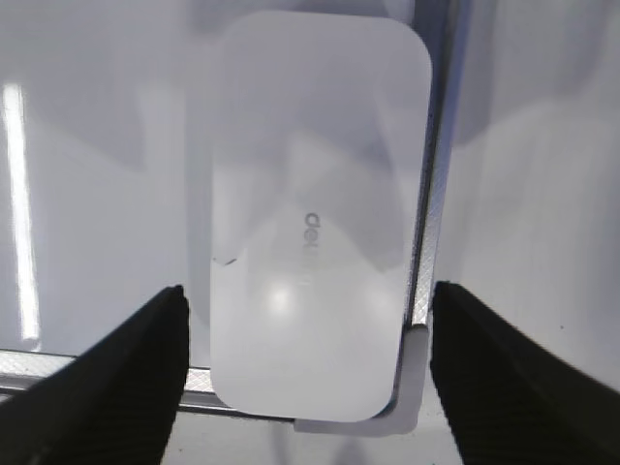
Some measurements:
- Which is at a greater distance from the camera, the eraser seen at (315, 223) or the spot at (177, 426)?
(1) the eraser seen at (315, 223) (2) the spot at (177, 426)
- (2) the spot at (177, 426)
